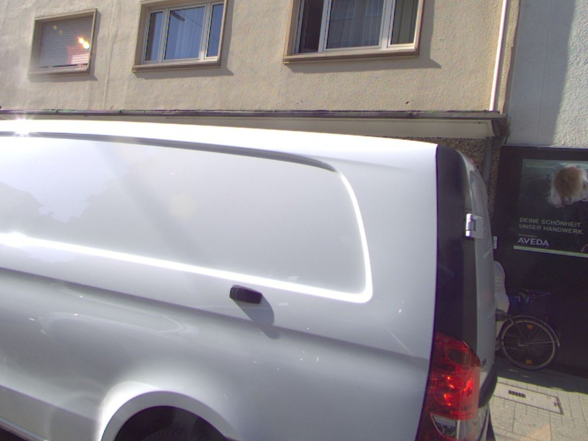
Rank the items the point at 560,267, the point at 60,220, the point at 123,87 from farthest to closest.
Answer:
the point at 123,87 → the point at 560,267 → the point at 60,220

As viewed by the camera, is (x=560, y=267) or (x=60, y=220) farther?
(x=560, y=267)

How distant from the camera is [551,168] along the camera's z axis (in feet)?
22.5

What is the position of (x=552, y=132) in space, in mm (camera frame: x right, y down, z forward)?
(3406, -1140, 6890)

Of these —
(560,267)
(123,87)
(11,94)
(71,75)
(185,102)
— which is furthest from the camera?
(11,94)

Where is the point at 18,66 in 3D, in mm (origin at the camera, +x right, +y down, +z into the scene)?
(-7251, -3899, 11858)

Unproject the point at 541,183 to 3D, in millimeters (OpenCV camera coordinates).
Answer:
(3267, -489, 6886)

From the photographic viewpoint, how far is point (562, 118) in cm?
687

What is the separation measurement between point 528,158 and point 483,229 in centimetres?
606

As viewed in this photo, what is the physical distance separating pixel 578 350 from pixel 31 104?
1221 cm

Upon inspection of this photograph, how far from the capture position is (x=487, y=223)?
1.61 m

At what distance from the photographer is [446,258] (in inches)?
60.8

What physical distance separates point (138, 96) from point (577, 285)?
847 cm

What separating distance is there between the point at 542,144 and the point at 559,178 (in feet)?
1.60

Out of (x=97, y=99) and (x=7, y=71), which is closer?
(x=97, y=99)

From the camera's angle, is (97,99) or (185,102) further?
(97,99)

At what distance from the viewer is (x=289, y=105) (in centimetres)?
854

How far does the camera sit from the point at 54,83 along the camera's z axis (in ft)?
36.8

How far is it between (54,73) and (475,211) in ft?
39.5

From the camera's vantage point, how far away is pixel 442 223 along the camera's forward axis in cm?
159

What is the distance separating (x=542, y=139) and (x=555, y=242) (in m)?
1.34

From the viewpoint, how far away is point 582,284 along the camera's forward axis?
263 inches

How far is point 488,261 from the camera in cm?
157
